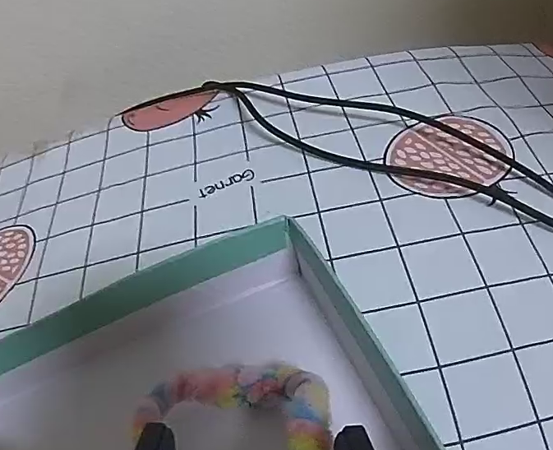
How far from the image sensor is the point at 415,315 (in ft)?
0.613

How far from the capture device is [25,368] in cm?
18.5

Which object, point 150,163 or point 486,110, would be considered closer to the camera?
point 486,110

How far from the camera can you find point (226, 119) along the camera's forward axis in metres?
0.304

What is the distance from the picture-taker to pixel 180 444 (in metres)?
0.164

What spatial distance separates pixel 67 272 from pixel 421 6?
30.3cm

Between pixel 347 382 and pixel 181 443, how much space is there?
63 mm

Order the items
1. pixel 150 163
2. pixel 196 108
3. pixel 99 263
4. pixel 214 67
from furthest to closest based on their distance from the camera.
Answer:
pixel 214 67
pixel 196 108
pixel 150 163
pixel 99 263

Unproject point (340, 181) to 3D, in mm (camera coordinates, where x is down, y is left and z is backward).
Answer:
(-22, -31, -247)

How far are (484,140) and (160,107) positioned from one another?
0.204 m

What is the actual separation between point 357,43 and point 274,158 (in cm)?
15.3

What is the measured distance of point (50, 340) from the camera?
183 mm

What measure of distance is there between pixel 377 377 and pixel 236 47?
0.911 ft

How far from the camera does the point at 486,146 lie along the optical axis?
0.775 ft

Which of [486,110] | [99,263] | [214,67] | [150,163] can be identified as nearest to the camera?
[99,263]

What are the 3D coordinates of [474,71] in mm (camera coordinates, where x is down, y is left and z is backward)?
(-102, -126, -298)

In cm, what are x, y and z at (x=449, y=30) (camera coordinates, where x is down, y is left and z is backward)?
(-15.4, -13.4, -35.9)

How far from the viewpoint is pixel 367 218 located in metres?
0.227

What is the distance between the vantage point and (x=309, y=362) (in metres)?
0.179

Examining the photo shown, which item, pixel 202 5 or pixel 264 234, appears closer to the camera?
pixel 264 234

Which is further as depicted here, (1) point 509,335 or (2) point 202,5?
(2) point 202,5

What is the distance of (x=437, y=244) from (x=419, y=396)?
0.071m

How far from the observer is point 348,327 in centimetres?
16.4
